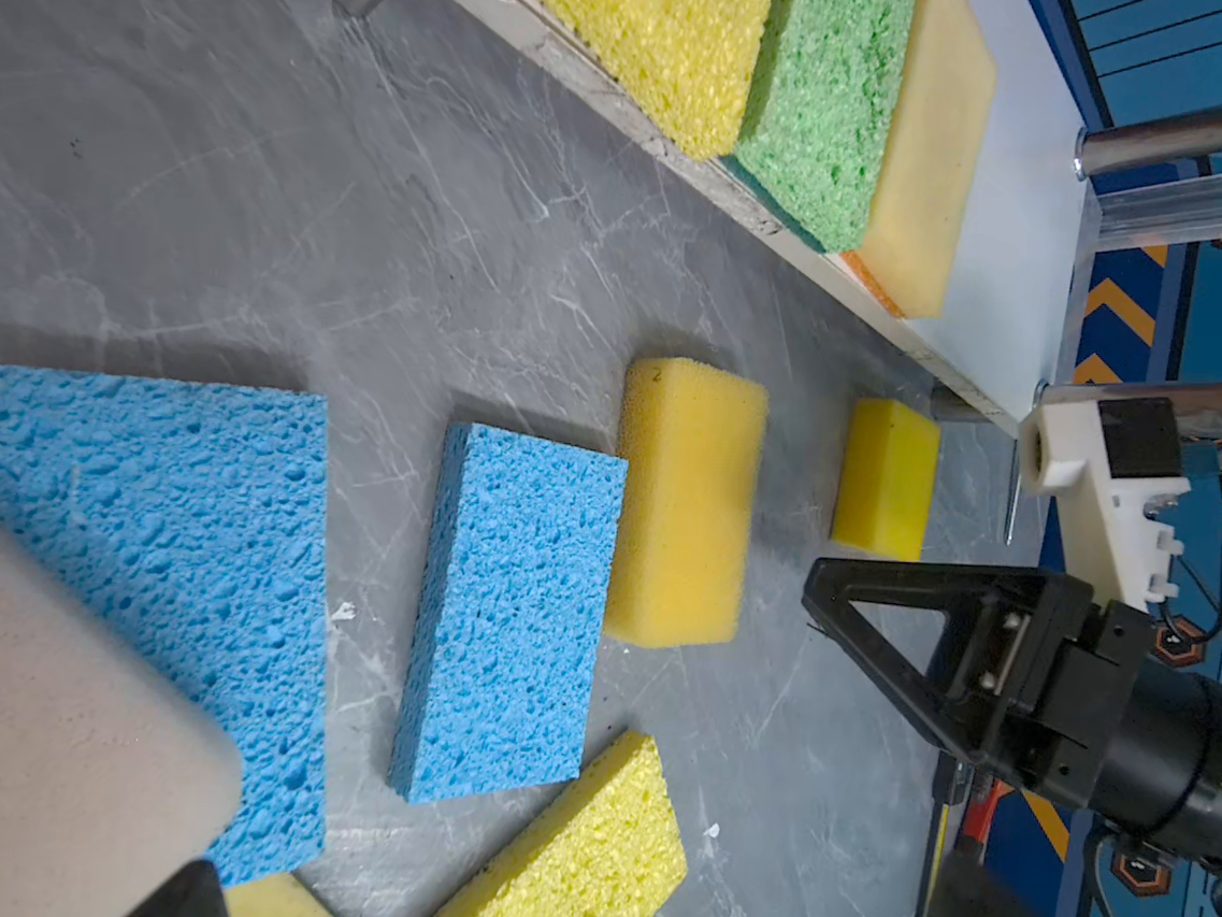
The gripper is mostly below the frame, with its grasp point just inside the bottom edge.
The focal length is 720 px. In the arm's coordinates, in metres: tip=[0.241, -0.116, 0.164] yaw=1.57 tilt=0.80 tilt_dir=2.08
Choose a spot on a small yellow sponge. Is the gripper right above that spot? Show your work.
Small yellow sponge: pixel (887, 480)
Where the gripper would land: (243, 656)
Error right in the image ~ 0.356 m
Error up in the image ~ 0.019 m
Image right, in the arm's axes = (cos(yaw), sin(yaw)) = (cos(1.57), sin(1.57)) = (0.001, 1.000)
Image up, in the arm's axes = (-sin(yaw), cos(yaw)) = (-1.000, 0.001)
Move = error right * image right + error up * image up = 0.356 * (0.001, 1.000) + 0.019 * (-1.000, 0.001) = (-0.019, 0.356) m
New position = tip + move = (0.241, -0.116) + (-0.019, 0.356) = (0.222, 0.240) m
Length of the move = sqrt((-0.019)**2 + 0.356**2) = 0.357 m
Lined up (within 0.02 m)? 0.357 >= 0.02, so no
